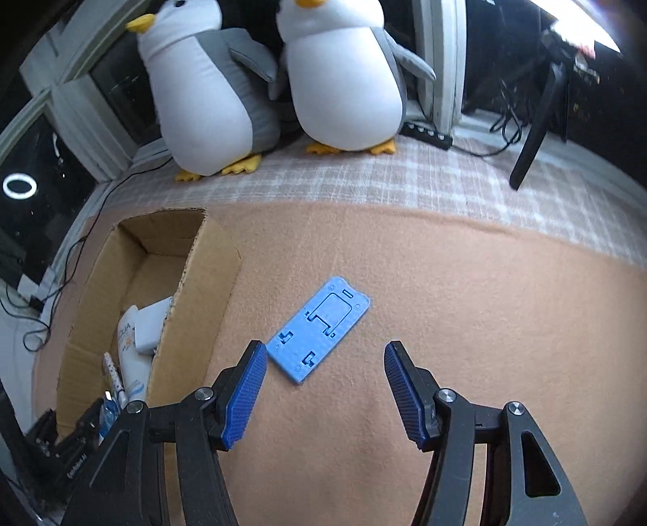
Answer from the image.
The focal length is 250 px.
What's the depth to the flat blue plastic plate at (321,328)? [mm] 169 millimeters
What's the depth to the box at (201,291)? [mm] 157 millimeters
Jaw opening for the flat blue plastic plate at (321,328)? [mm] 36 millimeters
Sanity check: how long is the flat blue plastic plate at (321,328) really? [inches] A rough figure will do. 3 inches
